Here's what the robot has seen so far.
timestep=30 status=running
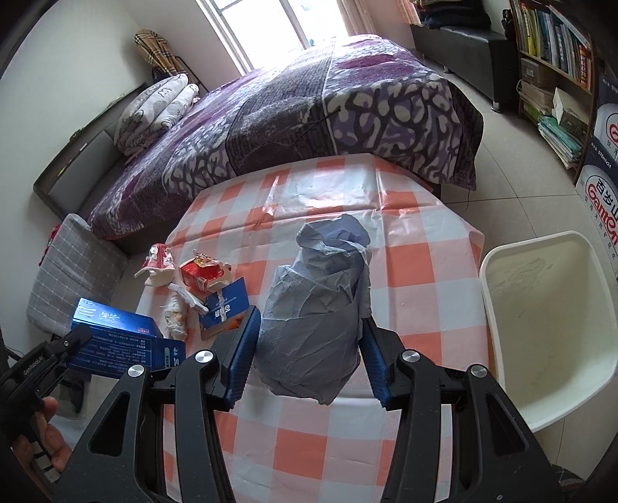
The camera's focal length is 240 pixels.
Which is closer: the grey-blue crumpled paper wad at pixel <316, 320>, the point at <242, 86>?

the grey-blue crumpled paper wad at pixel <316, 320>

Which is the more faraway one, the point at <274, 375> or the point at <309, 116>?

the point at <309, 116>

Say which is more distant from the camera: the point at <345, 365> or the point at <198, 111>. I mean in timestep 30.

the point at <198, 111>

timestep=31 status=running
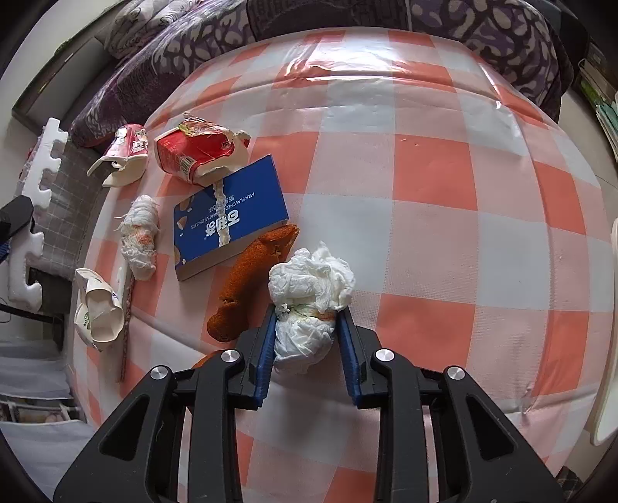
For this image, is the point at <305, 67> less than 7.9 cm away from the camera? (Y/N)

N

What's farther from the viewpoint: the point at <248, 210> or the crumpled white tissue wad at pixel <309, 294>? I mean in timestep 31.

the point at <248, 210>

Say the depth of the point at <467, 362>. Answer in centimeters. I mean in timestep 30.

18.0 cm

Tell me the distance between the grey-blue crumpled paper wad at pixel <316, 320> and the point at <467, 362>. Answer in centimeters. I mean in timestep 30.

19.4 cm

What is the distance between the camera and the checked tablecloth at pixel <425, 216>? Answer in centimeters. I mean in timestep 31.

12.8 cm

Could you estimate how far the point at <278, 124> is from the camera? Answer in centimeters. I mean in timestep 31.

18.1 cm

